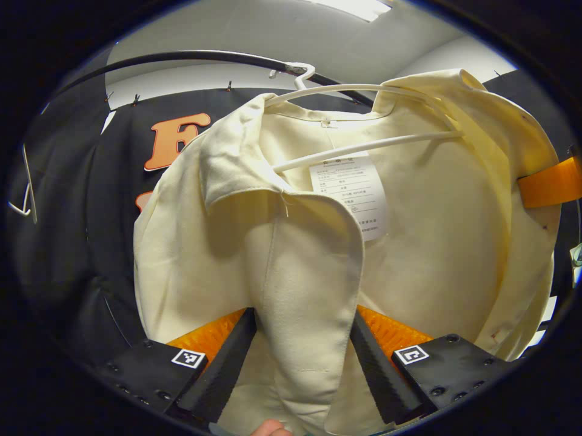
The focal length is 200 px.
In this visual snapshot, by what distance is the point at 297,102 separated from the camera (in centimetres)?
81.9

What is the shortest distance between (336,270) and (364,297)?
43mm

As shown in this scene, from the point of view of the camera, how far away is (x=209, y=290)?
0.129 metres

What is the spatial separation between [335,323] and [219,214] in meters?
0.121

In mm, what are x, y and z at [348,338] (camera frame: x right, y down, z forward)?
(38, 92, 102)

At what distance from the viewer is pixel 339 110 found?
87.7 centimetres

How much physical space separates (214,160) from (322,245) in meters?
0.103

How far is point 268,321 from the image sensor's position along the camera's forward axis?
0.357 feet

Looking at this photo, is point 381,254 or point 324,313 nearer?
point 324,313

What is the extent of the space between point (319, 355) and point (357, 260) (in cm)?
7.6

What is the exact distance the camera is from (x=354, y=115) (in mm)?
166

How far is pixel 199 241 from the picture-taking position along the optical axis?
0.139 m

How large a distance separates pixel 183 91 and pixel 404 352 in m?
1.283

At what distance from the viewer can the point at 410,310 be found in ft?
0.371

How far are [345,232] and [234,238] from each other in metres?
0.079

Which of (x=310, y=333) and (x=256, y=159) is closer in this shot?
(x=310, y=333)

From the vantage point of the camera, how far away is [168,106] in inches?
26.81

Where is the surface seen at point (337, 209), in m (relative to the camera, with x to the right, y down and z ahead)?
(0.028, -0.006, 0.114)

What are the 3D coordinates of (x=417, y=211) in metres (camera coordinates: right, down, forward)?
(0.104, -0.007, 0.136)

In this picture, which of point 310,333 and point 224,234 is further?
point 224,234

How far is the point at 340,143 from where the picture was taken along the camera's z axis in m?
0.155
